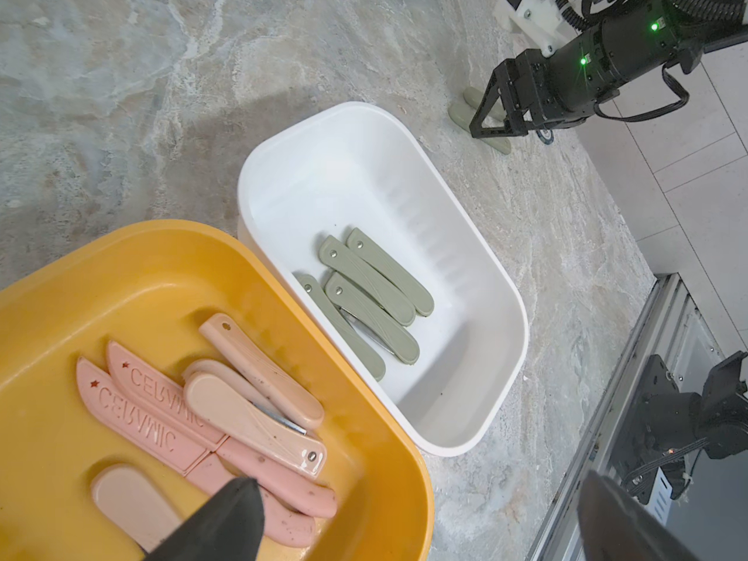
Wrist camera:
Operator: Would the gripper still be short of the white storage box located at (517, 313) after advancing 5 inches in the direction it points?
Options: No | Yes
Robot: Yes
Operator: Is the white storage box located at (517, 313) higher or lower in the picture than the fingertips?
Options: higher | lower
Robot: higher
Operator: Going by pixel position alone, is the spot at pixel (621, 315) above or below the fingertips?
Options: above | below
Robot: above
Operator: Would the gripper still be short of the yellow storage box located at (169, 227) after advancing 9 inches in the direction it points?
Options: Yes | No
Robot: No
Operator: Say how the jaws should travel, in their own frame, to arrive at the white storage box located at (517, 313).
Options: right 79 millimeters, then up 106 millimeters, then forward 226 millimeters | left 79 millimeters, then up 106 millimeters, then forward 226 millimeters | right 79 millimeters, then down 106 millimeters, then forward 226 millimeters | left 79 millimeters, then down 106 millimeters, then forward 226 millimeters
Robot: right 79 millimeters, then down 106 millimeters, then forward 226 millimeters
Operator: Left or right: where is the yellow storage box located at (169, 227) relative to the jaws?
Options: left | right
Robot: left
